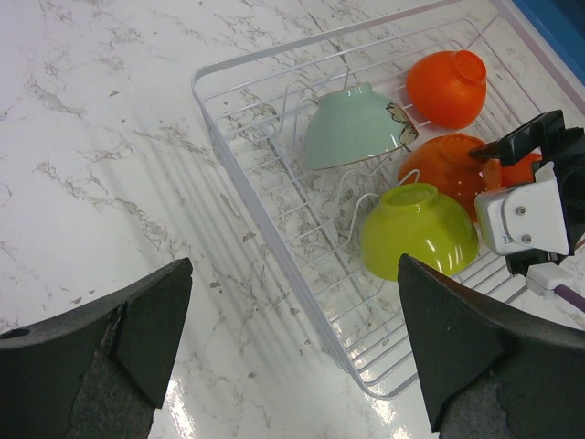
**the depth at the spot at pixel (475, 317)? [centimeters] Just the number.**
8

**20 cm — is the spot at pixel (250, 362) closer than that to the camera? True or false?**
False

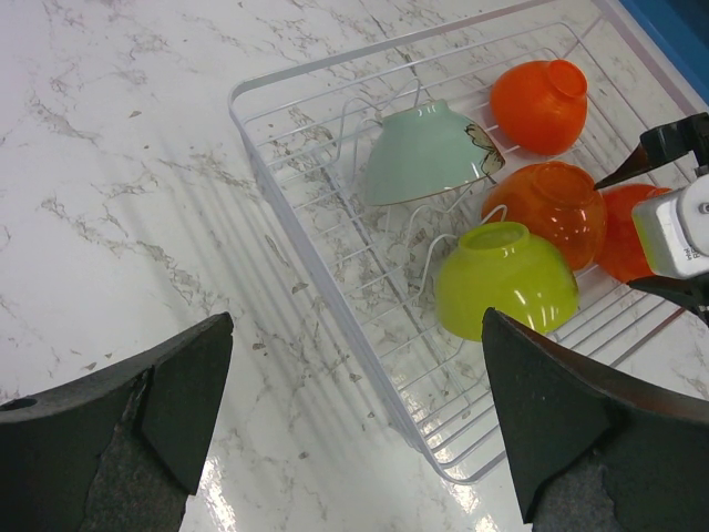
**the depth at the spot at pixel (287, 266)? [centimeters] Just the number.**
39

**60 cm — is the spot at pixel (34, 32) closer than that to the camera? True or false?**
True

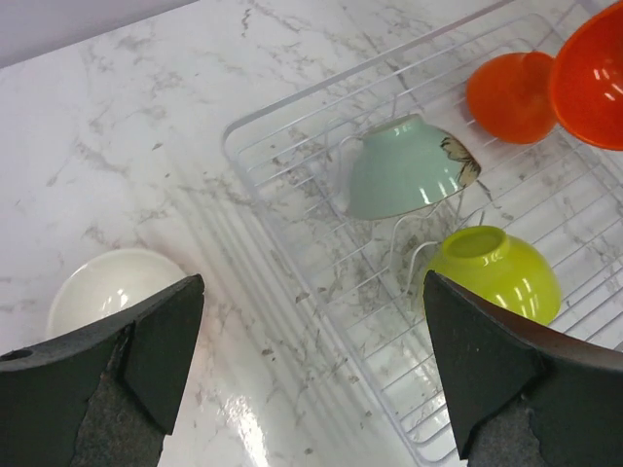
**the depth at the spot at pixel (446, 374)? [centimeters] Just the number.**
12

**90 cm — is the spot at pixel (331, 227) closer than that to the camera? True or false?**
True

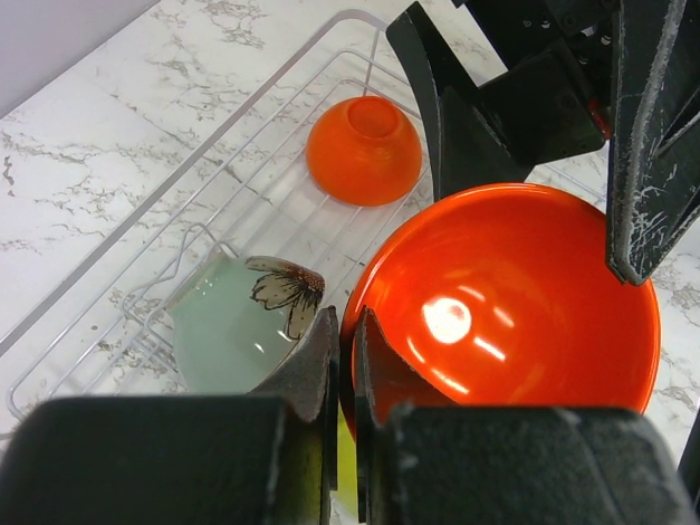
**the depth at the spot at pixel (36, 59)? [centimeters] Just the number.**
44

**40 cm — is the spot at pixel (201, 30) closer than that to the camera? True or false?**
False

